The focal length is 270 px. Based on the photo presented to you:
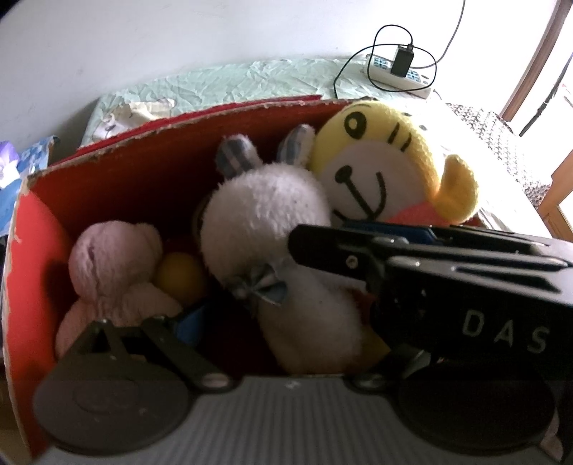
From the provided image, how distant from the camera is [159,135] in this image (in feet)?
0.489

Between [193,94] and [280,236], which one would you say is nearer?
[280,236]

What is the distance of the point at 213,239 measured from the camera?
12.7cm

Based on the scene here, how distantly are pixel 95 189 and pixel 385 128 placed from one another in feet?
0.660

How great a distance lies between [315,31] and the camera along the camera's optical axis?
0.469 meters

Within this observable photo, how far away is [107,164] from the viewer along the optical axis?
14.4 cm

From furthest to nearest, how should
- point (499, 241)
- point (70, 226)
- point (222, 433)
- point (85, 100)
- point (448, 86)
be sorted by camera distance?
point (448, 86) > point (85, 100) > point (70, 226) > point (499, 241) > point (222, 433)

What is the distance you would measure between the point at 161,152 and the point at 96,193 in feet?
0.204

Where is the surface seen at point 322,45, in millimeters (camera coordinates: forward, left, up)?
(507, -62, 453)

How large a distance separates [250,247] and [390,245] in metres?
0.064

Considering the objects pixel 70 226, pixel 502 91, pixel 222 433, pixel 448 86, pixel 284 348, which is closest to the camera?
pixel 222 433

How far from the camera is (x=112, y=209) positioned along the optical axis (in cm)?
17.6

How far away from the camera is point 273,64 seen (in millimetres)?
484

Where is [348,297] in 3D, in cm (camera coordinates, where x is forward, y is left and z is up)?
(12.5, -2.5, -2.9)

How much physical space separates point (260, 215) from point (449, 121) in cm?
55.7

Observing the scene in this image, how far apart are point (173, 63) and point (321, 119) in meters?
0.438

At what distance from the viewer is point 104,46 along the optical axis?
306 mm

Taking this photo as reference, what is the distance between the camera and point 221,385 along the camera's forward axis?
0.058 metres

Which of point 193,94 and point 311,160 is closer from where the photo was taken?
point 311,160

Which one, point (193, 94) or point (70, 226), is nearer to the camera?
point (70, 226)

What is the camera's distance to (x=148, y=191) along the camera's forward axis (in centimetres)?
18.1

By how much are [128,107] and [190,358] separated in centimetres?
45.6

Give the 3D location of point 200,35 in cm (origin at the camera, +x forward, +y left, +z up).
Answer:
(39.0, 18.8, 39.8)
